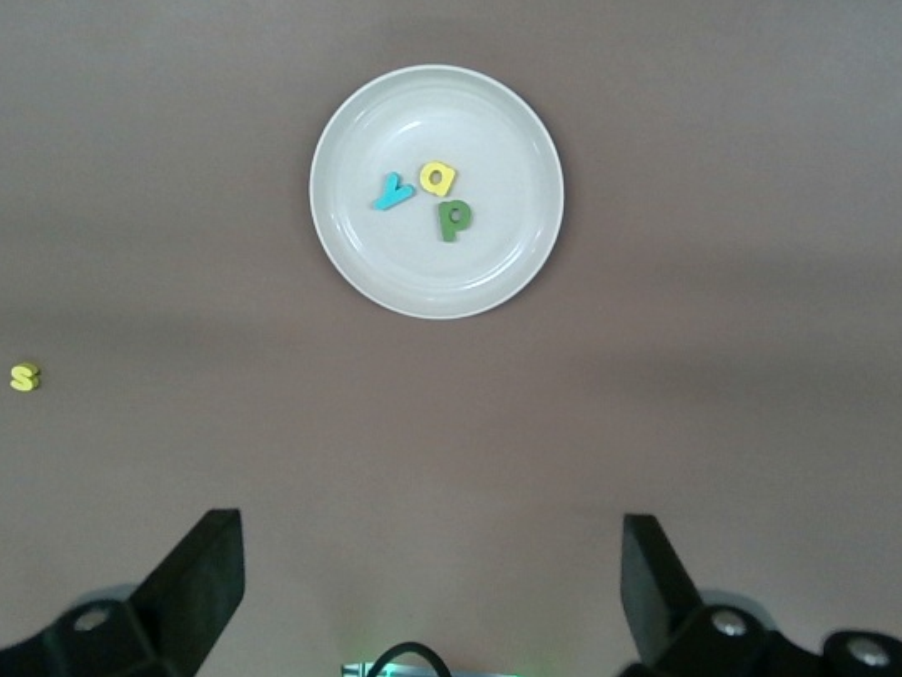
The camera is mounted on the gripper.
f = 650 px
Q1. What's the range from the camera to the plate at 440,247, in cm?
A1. 53.3 centimeters

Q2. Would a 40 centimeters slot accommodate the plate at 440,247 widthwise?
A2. yes

